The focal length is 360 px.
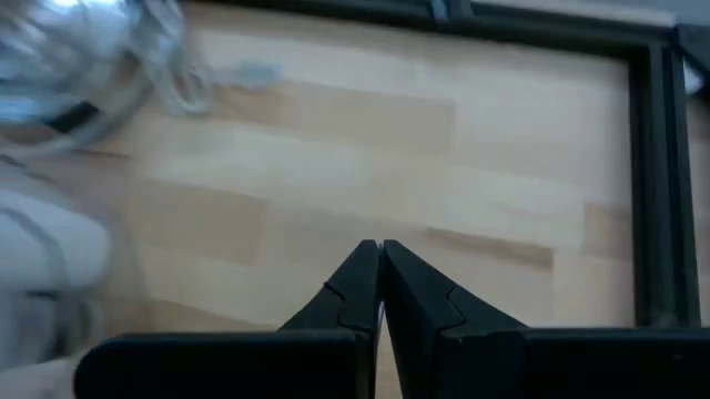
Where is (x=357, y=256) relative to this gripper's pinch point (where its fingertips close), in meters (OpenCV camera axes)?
(-0.009, -0.003, -0.017)

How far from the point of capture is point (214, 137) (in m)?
0.25

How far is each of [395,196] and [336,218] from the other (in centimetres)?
4.1

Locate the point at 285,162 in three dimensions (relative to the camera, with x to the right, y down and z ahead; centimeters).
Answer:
(-4.5, -2.3, 24.1)

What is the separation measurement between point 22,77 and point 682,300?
0.40 meters

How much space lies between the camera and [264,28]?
0.27 meters

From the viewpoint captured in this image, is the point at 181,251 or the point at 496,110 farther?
the point at 496,110

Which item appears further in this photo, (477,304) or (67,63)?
(67,63)

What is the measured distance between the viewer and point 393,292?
0.09 m

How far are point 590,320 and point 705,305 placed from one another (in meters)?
0.07

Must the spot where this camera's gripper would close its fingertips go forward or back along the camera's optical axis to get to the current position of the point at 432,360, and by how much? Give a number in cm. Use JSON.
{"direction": "back", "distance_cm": 4.4}

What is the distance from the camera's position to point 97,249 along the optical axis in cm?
22.6

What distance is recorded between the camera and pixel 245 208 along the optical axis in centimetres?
23.3

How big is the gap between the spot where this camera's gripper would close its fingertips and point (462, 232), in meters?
0.13

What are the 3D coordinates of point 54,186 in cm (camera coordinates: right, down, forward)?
(-19.9, -0.6, 23.9)

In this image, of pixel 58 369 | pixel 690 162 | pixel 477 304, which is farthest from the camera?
pixel 690 162

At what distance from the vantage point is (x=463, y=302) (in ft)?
0.22

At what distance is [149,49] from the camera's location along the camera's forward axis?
23.0cm

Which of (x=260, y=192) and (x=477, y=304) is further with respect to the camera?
(x=260, y=192)

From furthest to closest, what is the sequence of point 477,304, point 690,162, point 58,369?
point 690,162 > point 58,369 > point 477,304

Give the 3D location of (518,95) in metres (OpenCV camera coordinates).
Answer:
(0.116, -0.071, 0.252)

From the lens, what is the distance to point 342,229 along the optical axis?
22.9 cm

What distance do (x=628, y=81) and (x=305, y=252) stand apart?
254 mm

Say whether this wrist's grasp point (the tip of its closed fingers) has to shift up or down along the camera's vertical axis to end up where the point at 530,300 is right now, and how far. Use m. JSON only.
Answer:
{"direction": "down", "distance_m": 0.045}

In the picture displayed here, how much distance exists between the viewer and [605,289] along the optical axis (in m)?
0.22

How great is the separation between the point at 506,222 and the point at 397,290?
0.17 meters

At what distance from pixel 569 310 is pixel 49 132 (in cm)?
34.2
